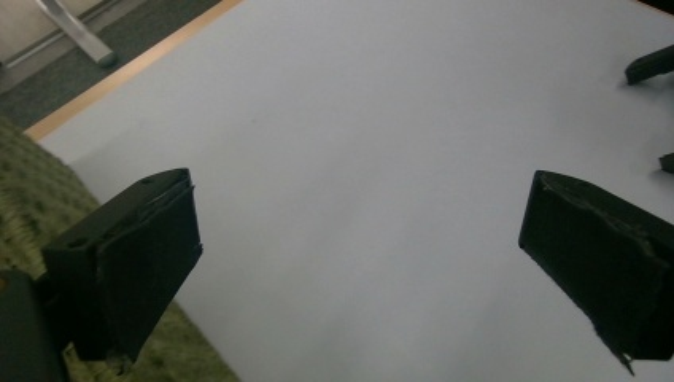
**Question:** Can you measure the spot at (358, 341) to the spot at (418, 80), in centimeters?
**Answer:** I get 22.9cm.

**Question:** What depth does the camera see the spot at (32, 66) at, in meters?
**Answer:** That's 1.234m.

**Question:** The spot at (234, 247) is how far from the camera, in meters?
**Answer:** It's 0.251m away.

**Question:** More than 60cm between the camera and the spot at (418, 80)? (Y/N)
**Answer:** N

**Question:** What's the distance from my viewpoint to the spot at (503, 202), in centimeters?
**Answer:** Depth: 26.2cm.

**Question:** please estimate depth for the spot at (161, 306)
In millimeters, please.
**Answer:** Roughly 75mm from the viewpoint.

